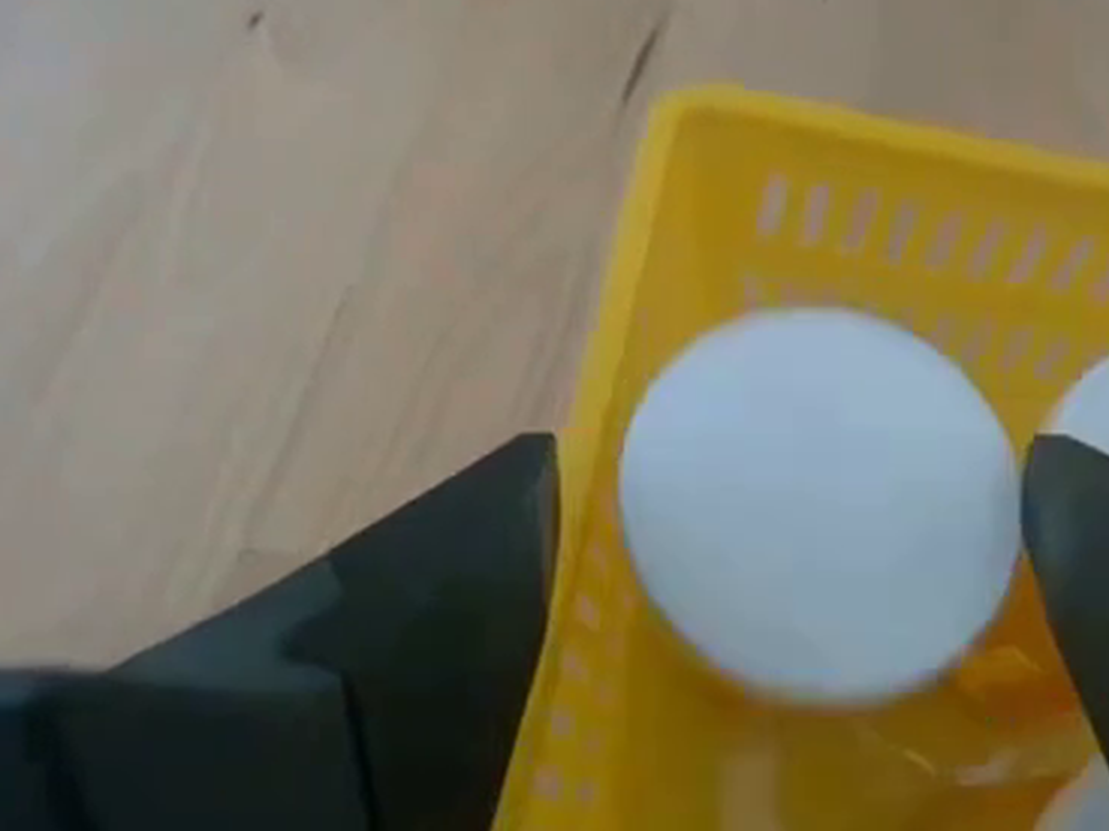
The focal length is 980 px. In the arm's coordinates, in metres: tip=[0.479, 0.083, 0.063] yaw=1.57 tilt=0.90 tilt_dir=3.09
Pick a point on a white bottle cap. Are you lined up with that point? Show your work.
White bottle cap: at (818, 501)
Spot straight below the gripper: (786, 504)
Gap right in the picture ≈ 0.003 m
Gap up in the picture ≈ -0.001 m
Picture right, in the arm's axes = (cos(yaw), sin(yaw)) = (cos(1.57), sin(1.57)) = (0.001, 1.000)
Picture up, in the arm's axes = (-sin(yaw), cos(yaw)) = (-1.000, 0.001)
Move = gap right × picture right + gap up × picture up = 0.003 × (0.001, 1.000) + (-0.001) × (-1.000, 0.001) = (0.001, 0.003) m
Goal = tip + move = (0.479, 0.083) + (0.001, 0.003) = (0.480, 0.086) m
Length of the move = √(0.001² + 0.003²) = 0.003 m
Lined up (within 0.02 m)? 0.003 < 0.02, so yes
